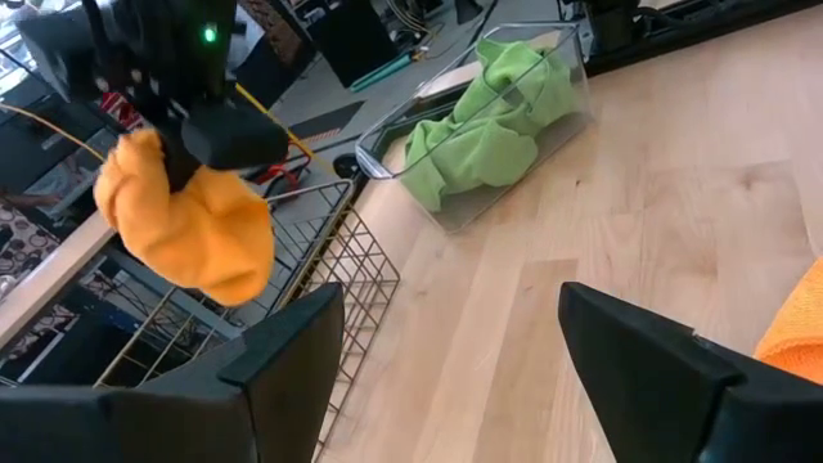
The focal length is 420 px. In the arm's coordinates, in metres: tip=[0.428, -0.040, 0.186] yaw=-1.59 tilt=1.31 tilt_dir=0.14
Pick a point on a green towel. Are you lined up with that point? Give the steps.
Green towel: pixel (470, 149)
Spot straight below the gripper: below the image
Offset right in the image ≈ -0.013 m
Offset up in the image ≈ 0.310 m
Image right, in the arm's axes = (cos(yaw), sin(yaw)) = (cos(-1.59), sin(-1.59)) = (-0.019, -1.000)
Image up, in the arm's axes = (-sin(yaw), cos(yaw)) = (1.000, -0.019)
Move = offset right × image right + offset up × image up = -0.013 × (-0.019, -1.000) + 0.310 × (1.000, -0.019) = (0.310, 0.007) m
Goal = tip + move = (0.428, -0.040) + (0.310, 0.007) = (0.738, -0.033) m
Distance to move = √(0.310² + 0.007²) = 0.310 m
Lined up (within 0.02 m)? 0.310 ≥ 0.02, so no
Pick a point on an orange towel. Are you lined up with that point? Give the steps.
Orange towel: pixel (196, 232)
Spot straight below the gripper: below the image
Offset right in the image ≈ -0.232 m
Offset up in the image ≈ 0.203 m
Image right, in the arm's axes = (cos(yaw), sin(yaw)) = (cos(-1.59), sin(-1.59)) = (-0.019, -1.000)
Image up, in the arm's axes = (-sin(yaw), cos(yaw)) = (1.000, -0.019)
Move = offset right × image right + offset up × image up = -0.232 × (-0.019, -1.000) + 0.203 × (1.000, -0.019) = (0.207, 0.228) m
Goal = tip + move = (0.428, -0.040) + (0.207, 0.228) = (0.635, 0.188) m
Distance to move = √(0.207² + 0.228²) = 0.308 m
Lined up (within 0.02 m)? 0.308 ≥ 0.02, so no
